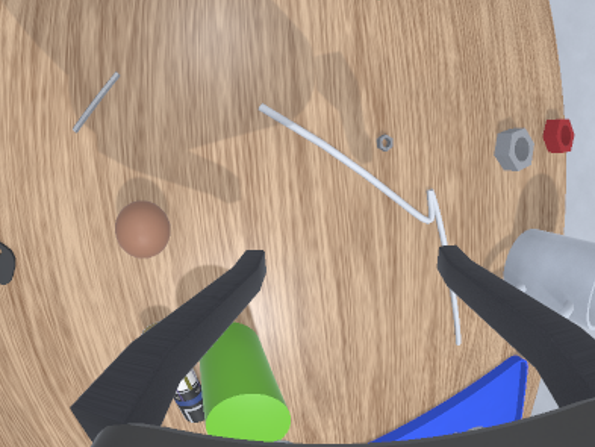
The depth of the cylinder at pixel (x=241, y=390) is 152 millimeters.
The depth of the nut at pixel (x=388, y=143) is 222 millimeters.
The depth of the mug at pixel (x=566, y=275) is 217 millimeters.
